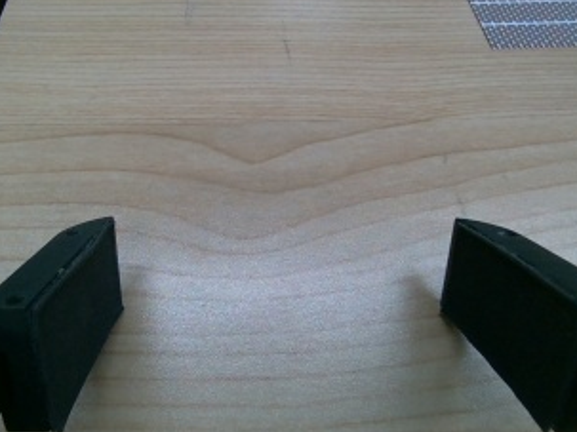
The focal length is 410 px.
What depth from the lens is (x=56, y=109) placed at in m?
0.125

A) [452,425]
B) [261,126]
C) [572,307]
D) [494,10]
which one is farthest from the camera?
[494,10]

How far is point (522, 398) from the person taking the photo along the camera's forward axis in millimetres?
75

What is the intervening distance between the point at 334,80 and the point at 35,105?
9.8cm

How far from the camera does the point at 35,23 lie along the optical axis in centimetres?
14.4

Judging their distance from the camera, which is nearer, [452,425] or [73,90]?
[452,425]

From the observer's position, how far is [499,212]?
0.397 ft

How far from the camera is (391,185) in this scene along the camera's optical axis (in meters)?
0.122

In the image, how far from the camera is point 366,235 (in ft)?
0.373

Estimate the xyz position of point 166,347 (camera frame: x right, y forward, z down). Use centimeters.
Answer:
(-2.9, 9.4, 3.1)

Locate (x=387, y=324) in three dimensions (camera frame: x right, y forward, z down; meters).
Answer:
(0.024, 0.103, 0.026)

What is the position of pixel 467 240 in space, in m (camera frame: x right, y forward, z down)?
(0.036, 0.087, 0.005)

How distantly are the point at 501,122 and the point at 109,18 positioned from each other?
0.462 ft

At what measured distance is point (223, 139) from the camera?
12.5cm

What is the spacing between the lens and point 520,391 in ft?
0.246

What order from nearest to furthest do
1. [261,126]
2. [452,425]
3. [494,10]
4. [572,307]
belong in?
[572,307] < [452,425] < [261,126] < [494,10]

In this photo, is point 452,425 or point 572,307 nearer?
point 572,307

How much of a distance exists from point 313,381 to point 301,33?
11.8cm

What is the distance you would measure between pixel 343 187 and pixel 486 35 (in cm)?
8.8

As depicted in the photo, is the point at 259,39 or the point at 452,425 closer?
the point at 452,425

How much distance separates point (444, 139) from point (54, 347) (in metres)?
0.118

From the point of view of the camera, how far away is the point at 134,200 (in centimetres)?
11.2

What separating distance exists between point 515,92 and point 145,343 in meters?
0.139
